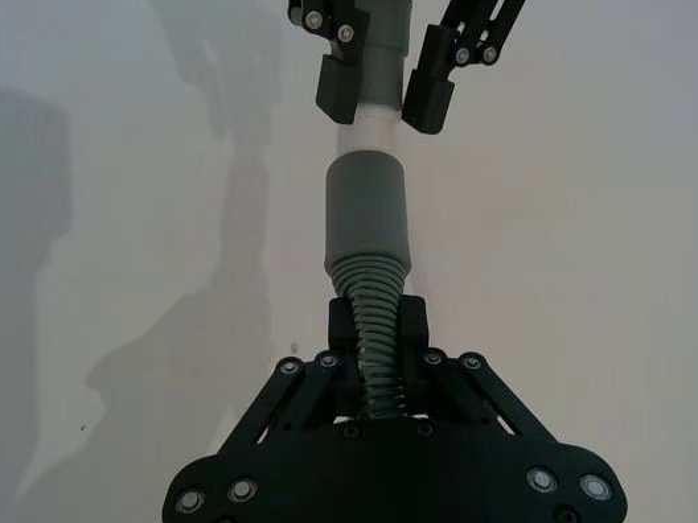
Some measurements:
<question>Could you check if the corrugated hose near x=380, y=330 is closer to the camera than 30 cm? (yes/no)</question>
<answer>Yes</answer>
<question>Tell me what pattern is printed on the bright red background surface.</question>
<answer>The background isn't red; it's plain and off-white.</answer>
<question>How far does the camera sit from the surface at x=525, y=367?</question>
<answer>About 39.8 cm</answer>
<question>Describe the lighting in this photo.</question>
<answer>The lighting is dim and soft, with shadows falling on the pale surface at the left.</answer>
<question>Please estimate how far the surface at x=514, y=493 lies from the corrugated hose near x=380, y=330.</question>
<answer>About 6.3 cm</answer>
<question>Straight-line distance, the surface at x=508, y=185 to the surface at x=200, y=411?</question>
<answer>About 29.0 cm</answer>
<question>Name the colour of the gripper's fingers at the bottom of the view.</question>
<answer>Black</answer>
